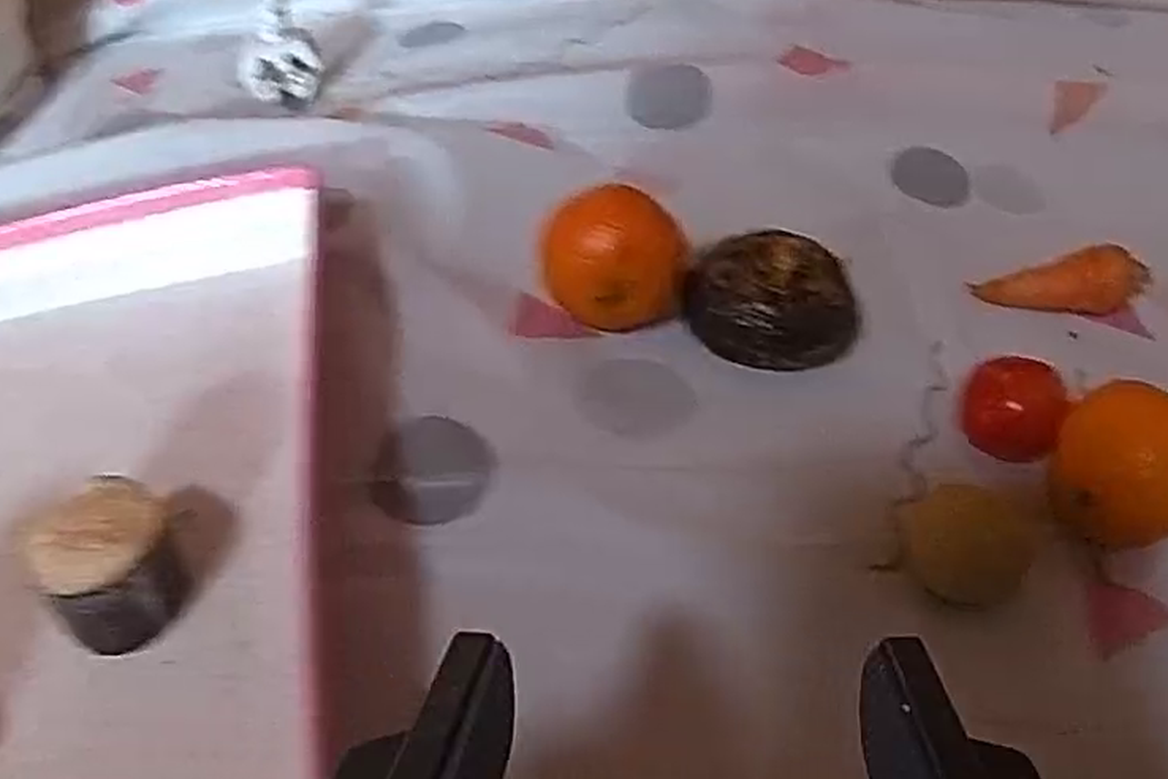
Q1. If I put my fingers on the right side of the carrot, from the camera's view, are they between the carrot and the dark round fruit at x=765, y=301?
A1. no

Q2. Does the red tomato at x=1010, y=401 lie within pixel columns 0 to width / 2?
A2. no

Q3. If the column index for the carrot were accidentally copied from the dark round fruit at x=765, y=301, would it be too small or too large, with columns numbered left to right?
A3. too small

